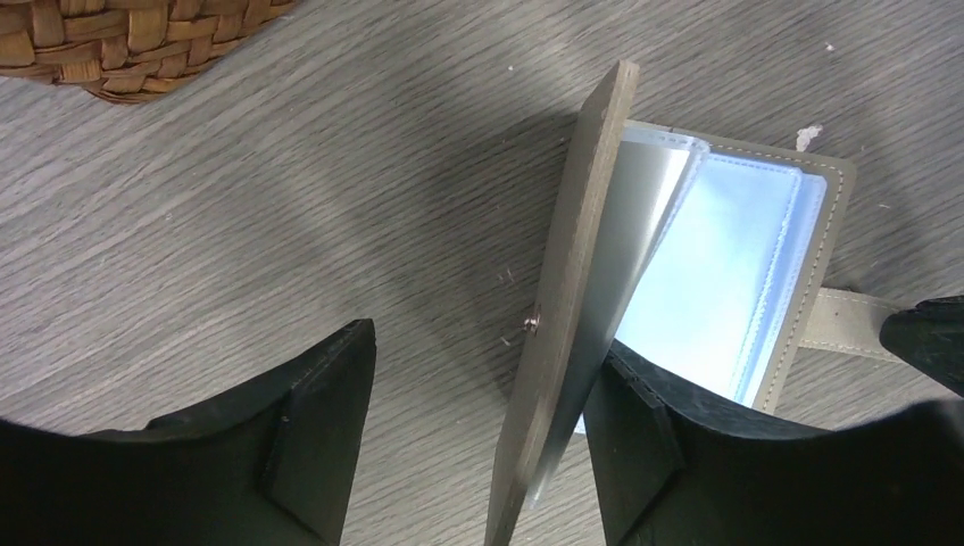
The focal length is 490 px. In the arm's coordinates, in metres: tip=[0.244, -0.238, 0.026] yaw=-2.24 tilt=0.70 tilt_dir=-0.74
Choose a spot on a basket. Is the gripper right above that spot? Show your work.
Basket: at (125, 48)
Where the gripper would land: (469, 323)
Gap right in the image ≈ -0.077 m
Gap up in the image ≈ 0.073 m
Image right, in the arm's axes = (cos(yaw), sin(yaw)) = (cos(-2.24), sin(-2.24)) = (-0.620, -0.784)
Image up, in the arm's axes = (-sin(yaw), cos(yaw)) = (0.784, -0.620)
Move = gap right × image right + gap up × image up = -0.077 × (-0.620, -0.784) + 0.073 × (0.784, -0.620) = (0.105, 0.015) m
Goal = tip + move = (0.244, -0.238) + (0.105, 0.015) = (0.349, -0.223) m
Length of the move = √(0.105² + 0.015²) = 0.106 m
Lined up (within 0.02 m)? 0.106 ≥ 0.02, so no
